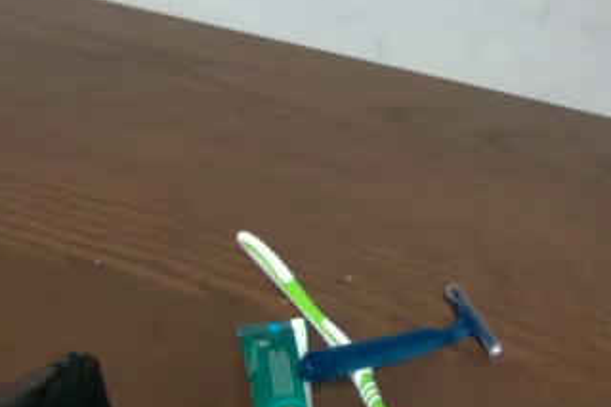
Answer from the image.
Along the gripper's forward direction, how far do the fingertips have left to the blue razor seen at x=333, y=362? 14.5 cm in the pointing direction.
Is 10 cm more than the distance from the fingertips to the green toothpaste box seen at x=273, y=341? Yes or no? no
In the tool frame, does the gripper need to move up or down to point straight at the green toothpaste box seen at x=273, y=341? Move the gripper down.
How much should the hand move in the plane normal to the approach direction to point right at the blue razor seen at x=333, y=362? It's 2.4 cm left and 13.6 cm down in the gripper's frame.
